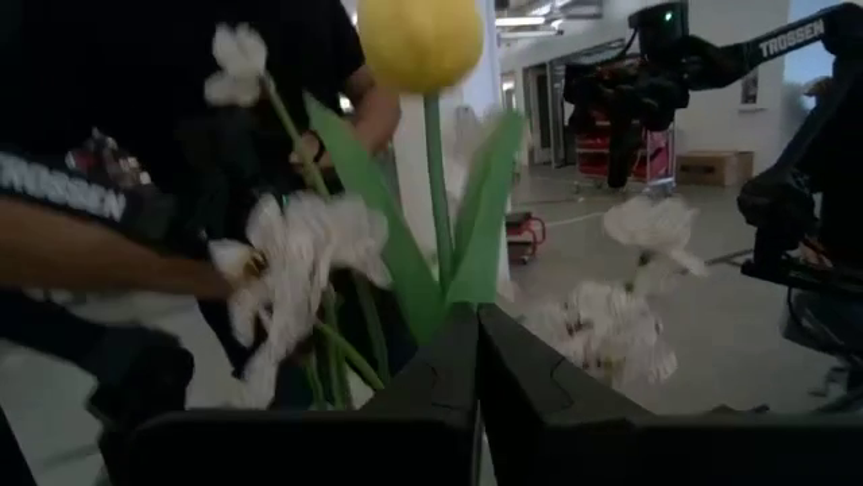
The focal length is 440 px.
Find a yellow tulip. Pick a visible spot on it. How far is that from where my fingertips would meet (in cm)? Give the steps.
Where the fingertips would meet: at (478, 321), depth ≈ 10.9 cm
Yellow tulip: at (421, 34), depth ≈ 12.4 cm
Forward = object depth − fingertip depth = 12.4 − 10.9 = 1.5 cm
Right of the fingertips ≈ -1.5 cm
Down from the fingertips ≈ -7.9 cm
Total distance = √(forward² + right² + down²) = √(1.5² + (-1.5)² + (-7.9)²) = 8.2 cm
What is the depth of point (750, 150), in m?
4.50
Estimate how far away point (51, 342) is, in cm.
36.5
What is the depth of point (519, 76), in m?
5.00
